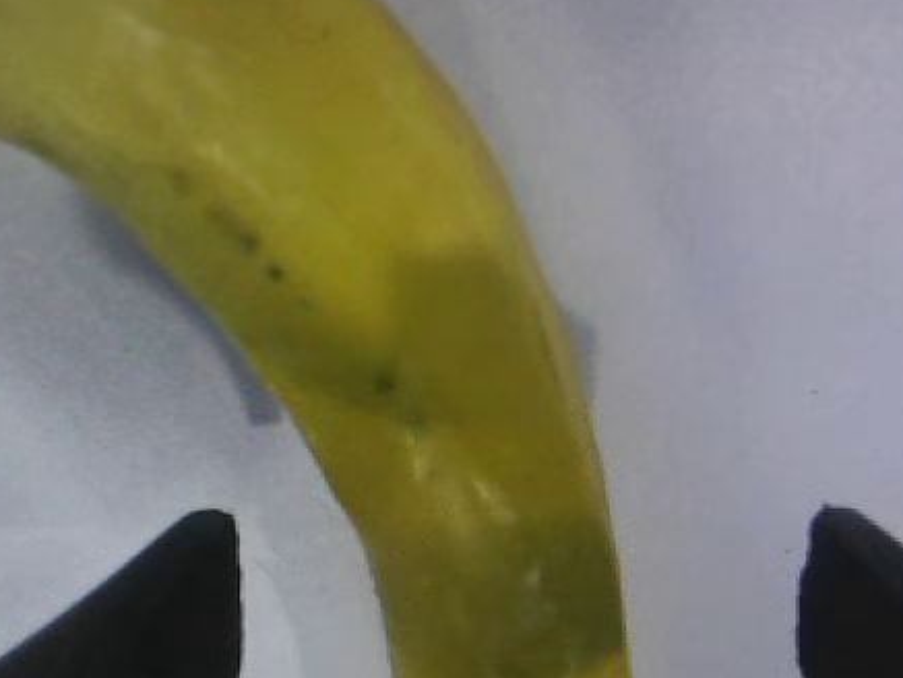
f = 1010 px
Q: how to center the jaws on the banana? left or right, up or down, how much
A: 0.034 m to the left / 0.065 m up
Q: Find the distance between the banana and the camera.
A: 0.087 m
